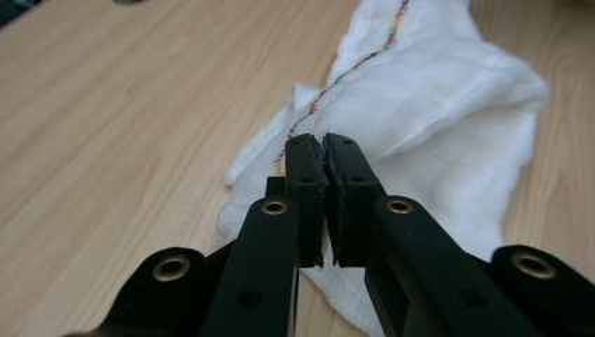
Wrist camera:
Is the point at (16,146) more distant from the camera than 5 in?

Yes.

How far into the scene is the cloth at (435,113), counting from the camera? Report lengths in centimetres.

Approximately 12.0 cm.

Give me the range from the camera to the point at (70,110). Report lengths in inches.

Approximately 9.1 in.

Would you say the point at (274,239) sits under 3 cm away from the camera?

No.

